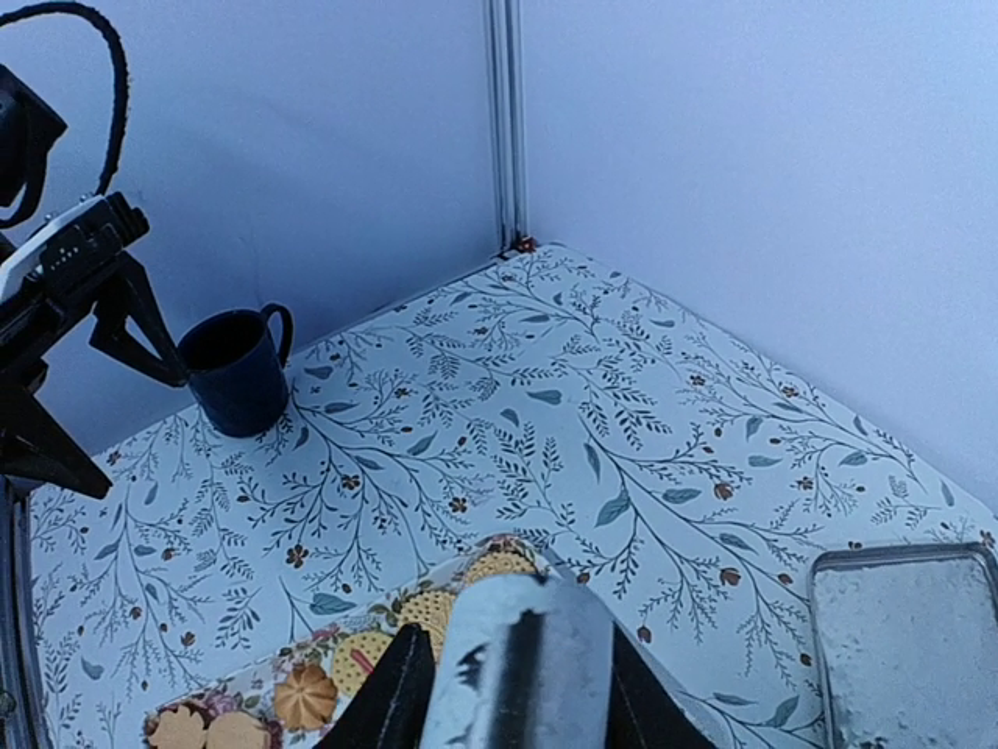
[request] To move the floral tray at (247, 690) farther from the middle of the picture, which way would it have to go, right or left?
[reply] left
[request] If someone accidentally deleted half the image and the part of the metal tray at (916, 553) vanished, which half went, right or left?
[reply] right
